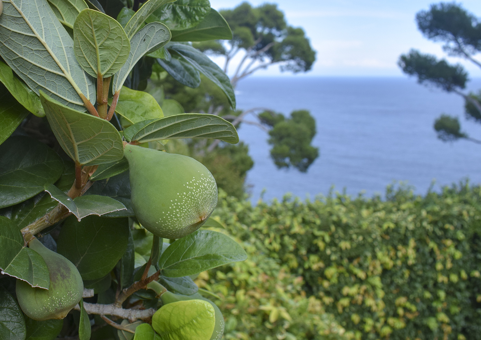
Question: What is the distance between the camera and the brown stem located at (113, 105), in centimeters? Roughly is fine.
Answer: 27 cm

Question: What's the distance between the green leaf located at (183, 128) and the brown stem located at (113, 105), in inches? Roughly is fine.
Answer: 2 in

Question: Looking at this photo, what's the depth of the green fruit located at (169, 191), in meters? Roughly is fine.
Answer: 0.24 m

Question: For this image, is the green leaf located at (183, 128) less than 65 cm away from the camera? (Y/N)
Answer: Y

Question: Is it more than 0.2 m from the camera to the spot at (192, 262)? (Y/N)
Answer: Y

